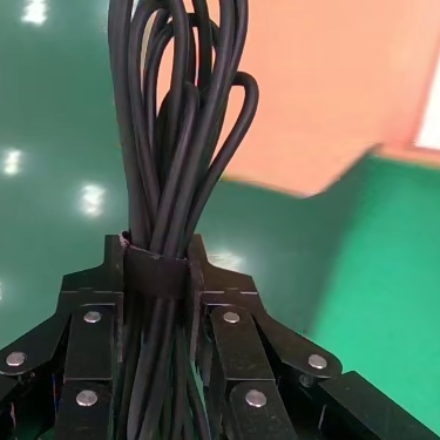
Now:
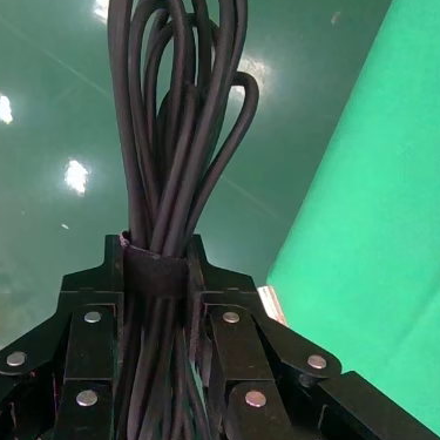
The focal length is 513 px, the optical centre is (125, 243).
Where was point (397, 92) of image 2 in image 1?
hidden
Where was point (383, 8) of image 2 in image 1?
[304, 329]
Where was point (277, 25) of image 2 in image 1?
hidden
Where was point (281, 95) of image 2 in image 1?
hidden
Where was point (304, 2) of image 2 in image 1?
hidden
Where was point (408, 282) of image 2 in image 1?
out of view
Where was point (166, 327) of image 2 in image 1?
moved
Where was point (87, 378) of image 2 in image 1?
on the gripper
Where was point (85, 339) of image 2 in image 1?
on the gripper
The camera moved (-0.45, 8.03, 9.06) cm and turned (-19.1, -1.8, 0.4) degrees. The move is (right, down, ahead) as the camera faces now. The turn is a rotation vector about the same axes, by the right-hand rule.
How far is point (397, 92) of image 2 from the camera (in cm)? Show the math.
Match in image 1: hidden, so can't triangulate
Estimated depth ~ 33.2 cm
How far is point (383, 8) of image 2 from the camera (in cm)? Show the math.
Match in image 1: (304, 329)
Lens distortion: small
Without the rotation = (304, 329) rotated by (19.1, 1.8, -0.4) degrees = (323, 155)
Disparity in y = 155 - 8 = 147 px
Pixels from centre = 155 - 243 = -88 px
Depth = (focal length * move down - pixels from centre * move ahead) / disparity = (513 * 8.03 - (-88) * 9.06) / 147 = (4119.39 - (-797.28)) / 147 = 4916.67 / 147 = 33.4 cm
